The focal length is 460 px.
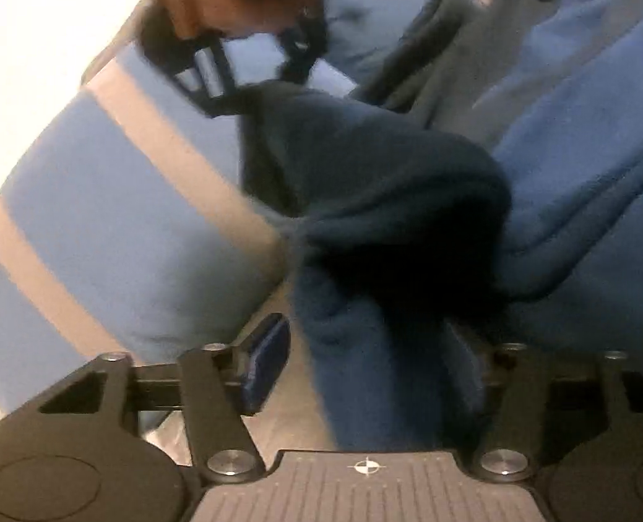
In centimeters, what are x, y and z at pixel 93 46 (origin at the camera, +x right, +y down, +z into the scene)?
(-42.8, -37.9, 70.5)

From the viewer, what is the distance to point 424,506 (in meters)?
0.054

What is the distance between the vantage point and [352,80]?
45.4 centimetres

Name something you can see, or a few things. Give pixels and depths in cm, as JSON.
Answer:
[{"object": "striped pillows", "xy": [115, 204], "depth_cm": 43.8}]

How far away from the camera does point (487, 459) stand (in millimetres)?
62

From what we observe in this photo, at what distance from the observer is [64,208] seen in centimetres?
43.6

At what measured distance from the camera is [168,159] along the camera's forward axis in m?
0.441

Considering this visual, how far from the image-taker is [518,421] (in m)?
0.071

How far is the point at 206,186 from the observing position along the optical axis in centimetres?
44.3

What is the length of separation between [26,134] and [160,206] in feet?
1.735

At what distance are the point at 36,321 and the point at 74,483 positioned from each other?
46.6cm

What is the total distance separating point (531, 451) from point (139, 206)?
0.442 meters

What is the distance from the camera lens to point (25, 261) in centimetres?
43.2

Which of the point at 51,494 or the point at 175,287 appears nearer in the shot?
the point at 51,494

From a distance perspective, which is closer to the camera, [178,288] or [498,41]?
[498,41]

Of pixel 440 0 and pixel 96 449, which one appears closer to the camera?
pixel 96 449

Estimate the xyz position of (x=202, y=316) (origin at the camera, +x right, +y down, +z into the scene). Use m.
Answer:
(-0.121, 0.057, 0.455)

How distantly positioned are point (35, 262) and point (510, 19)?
54.6cm
